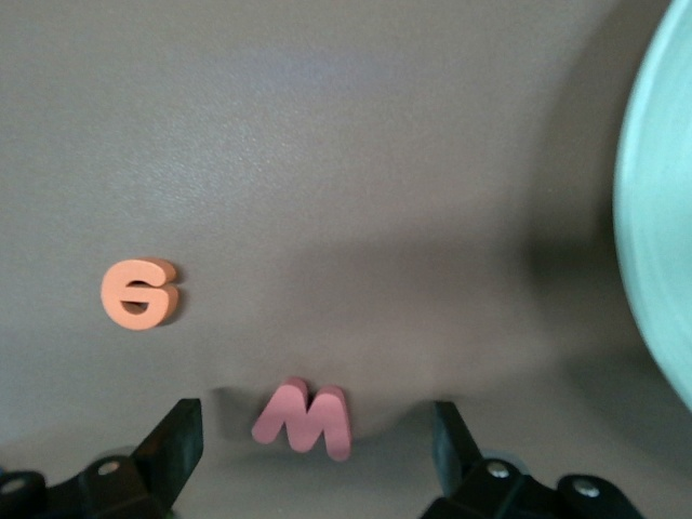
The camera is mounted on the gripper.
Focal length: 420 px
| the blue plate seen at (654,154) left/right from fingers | right 0.100 m |
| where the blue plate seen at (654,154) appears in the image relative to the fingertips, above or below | above |
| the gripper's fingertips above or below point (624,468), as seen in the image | above |
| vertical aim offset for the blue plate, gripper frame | up 0.095 m |
